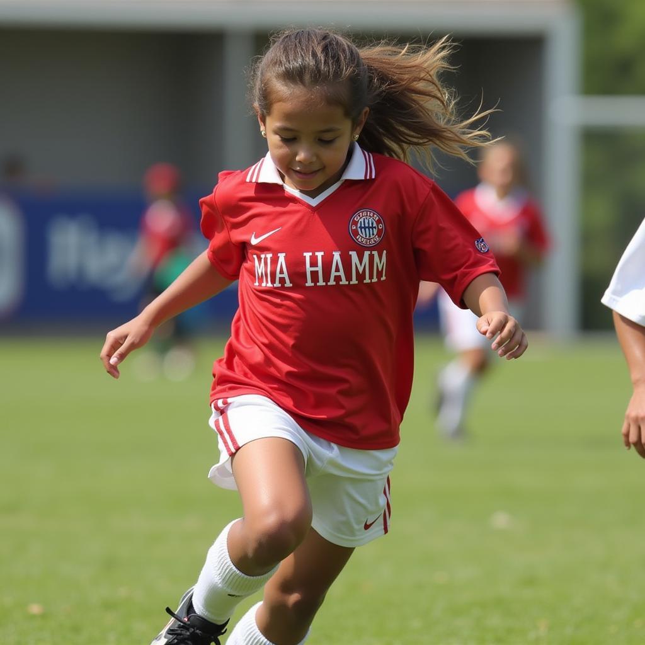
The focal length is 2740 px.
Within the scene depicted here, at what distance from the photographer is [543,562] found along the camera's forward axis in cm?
1299

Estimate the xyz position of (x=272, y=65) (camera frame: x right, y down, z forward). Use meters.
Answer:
(-0.15, -0.77, 8.20)

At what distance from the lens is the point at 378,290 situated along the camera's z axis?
27.2 ft

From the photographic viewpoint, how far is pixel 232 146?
49719 millimetres

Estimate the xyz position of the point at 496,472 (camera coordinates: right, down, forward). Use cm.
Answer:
(116, 100, 1836)

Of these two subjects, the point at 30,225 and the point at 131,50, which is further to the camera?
the point at 131,50

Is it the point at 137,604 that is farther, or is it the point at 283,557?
the point at 137,604

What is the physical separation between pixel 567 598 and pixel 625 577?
2.83 ft

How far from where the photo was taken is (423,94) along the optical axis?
906cm

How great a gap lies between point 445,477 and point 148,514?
10.5 feet

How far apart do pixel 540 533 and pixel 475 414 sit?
36.1ft

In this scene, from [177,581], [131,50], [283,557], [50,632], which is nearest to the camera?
[283,557]

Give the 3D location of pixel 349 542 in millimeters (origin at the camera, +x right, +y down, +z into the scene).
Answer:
(83, 662, 8266)

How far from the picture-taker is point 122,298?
41812 mm

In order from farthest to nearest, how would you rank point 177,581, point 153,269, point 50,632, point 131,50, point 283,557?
point 131,50
point 153,269
point 177,581
point 50,632
point 283,557

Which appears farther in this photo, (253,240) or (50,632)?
(50,632)

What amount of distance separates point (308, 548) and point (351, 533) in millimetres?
135

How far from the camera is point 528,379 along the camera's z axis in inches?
1271

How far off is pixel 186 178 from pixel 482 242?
49.9m

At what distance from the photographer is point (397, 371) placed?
862 centimetres

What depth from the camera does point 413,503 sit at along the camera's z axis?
53.0 feet

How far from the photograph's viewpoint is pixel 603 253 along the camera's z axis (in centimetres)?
4491

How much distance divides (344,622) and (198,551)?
2.70m
